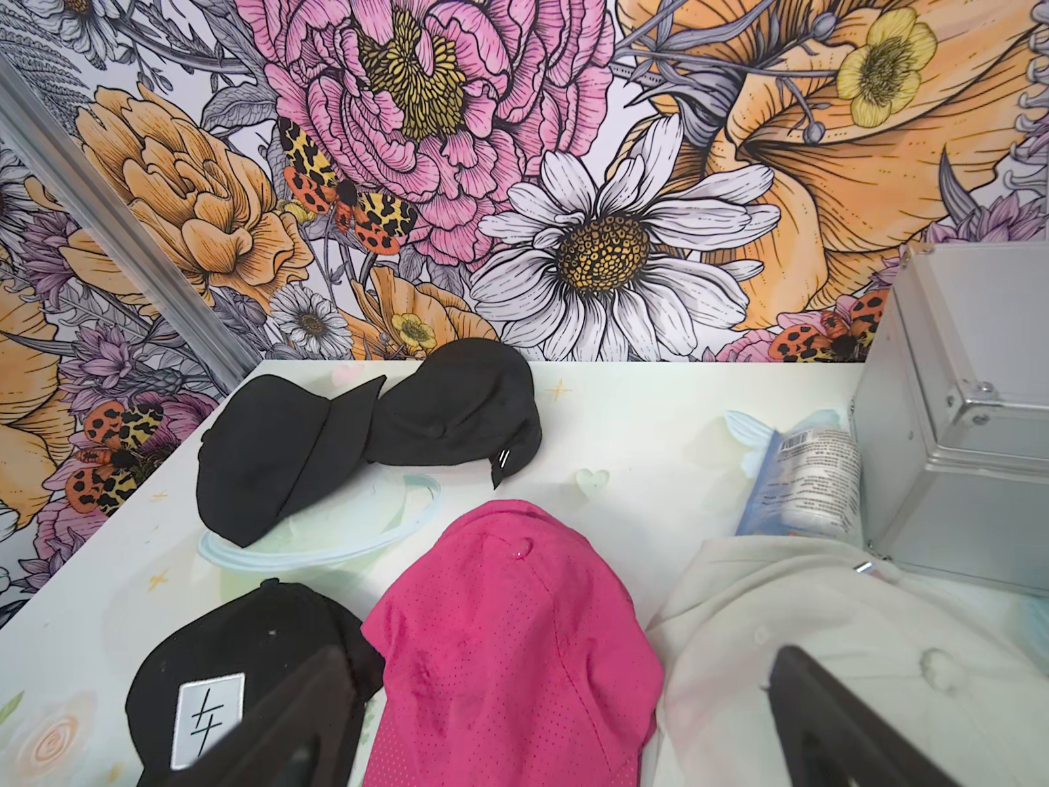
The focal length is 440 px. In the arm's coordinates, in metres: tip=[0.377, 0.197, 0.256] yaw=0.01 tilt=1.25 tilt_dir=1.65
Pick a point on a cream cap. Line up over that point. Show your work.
Cream cap: at (725, 614)
Spot straight below the gripper: below the image
Gap right in the image ~ 0.059 m
Gap up in the image ~ 0.065 m
Image right, in the arm's axes = (cos(yaw), sin(yaw)) = (cos(0.01), sin(0.01)) = (1.000, 0.010)
Image up, in the arm's axes = (-sin(yaw), cos(yaw)) = (-0.010, 1.000)
Move = gap right * image right + gap up * image up = 0.059 * (1.000, 0.010) + 0.065 * (-0.010, 1.000) = (0.058, 0.066) m
Goal = tip + move = (0.377, 0.197) + (0.058, 0.066) = (0.435, 0.263) m
Length of the move = sqrt(0.058**2 + 0.066**2) = 0.088 m
Lined up already (within 0.02 m)? 0.088 >= 0.02, so no
